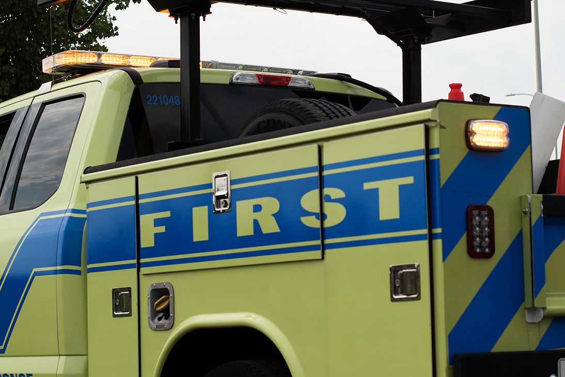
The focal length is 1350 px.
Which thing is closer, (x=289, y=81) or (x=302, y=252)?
(x=302, y=252)

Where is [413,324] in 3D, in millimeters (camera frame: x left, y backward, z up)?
(-422, -4366, -439)

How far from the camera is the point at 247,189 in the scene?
16.8 ft

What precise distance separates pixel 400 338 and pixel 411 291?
16cm

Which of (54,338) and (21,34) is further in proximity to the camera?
(21,34)

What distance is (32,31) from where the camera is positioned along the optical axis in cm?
2236

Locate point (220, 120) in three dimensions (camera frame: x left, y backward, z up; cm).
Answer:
(32, -691, 35)

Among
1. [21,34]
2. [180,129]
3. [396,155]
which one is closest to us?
[396,155]

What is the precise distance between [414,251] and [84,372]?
2.29 m

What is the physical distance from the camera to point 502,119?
14.9ft

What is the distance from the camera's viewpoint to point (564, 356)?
179 inches

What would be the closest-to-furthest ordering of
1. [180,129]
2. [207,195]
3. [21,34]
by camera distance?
[207,195] < [180,129] < [21,34]

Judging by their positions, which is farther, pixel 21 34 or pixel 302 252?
pixel 21 34

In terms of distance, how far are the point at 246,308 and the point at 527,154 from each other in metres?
1.25

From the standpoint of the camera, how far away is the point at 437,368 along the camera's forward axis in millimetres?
4293

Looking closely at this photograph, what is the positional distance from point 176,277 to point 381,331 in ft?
4.22

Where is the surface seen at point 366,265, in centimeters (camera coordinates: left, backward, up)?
(-28, -456, -26)

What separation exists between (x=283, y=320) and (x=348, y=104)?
272 cm

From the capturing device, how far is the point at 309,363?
15.8 feet

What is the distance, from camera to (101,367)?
6.01m

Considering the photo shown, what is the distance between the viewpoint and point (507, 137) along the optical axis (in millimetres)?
4532

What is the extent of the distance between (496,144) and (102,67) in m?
3.32

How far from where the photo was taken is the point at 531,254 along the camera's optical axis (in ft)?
14.9
